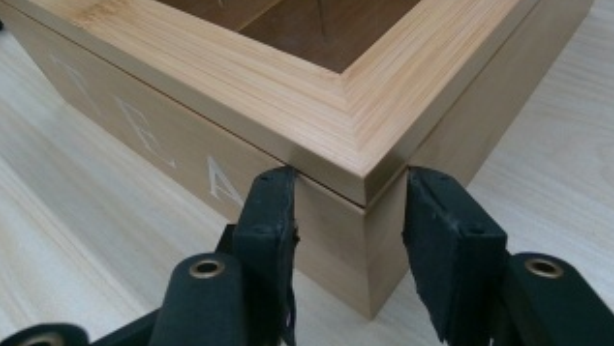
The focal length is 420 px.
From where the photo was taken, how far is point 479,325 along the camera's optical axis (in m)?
0.07

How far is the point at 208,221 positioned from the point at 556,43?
191 millimetres

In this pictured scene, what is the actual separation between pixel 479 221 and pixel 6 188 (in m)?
0.24

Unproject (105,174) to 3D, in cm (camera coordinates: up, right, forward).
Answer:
(-0.1, -10.5, 22.1)

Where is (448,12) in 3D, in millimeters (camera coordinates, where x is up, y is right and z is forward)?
(41, 36, 107)

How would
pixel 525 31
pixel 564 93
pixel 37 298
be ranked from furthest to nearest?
pixel 564 93, pixel 37 298, pixel 525 31

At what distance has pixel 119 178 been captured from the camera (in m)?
0.22

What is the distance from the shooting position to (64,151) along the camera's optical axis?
9.31 inches

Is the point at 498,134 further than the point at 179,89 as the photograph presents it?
Yes

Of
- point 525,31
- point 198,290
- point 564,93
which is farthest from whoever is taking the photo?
point 564,93

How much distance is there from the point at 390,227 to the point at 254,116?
0.04 m

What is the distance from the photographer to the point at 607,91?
0.675ft

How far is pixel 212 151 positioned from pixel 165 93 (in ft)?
0.07

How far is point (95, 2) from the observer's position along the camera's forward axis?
14.9 centimetres

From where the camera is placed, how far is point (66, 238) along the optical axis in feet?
0.65

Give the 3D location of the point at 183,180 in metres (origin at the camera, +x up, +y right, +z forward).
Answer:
(-0.004, -0.058, 0.198)

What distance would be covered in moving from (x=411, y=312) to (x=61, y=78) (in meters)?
0.21

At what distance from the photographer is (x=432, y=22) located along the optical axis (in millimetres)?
104

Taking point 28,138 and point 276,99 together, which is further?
point 28,138

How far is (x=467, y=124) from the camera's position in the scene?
0.418ft

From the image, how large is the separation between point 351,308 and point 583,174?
117mm

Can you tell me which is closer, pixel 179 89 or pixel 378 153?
pixel 378 153

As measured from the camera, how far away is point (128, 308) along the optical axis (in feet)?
0.57
